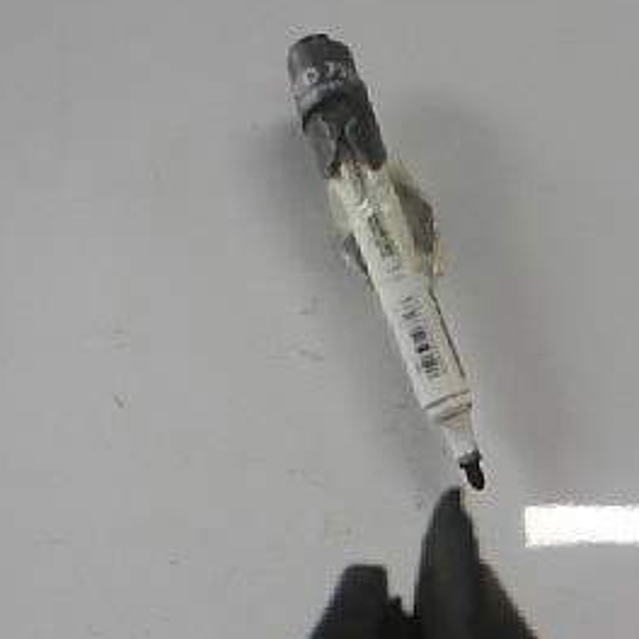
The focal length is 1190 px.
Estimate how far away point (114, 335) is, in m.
0.35
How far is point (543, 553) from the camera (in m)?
0.34
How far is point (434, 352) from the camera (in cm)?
32.7
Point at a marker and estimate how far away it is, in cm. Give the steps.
Location: (381, 211)
Edges: (308, 36), (474, 434)
Apparent span = sqrt((474 - 308)**2 + (434 - 36)**2) = 431 px
True span ~ 12.2 cm
Depth = focal length * true span / apparent span = 1190 * 12.2 / 431 = 33.7 cm
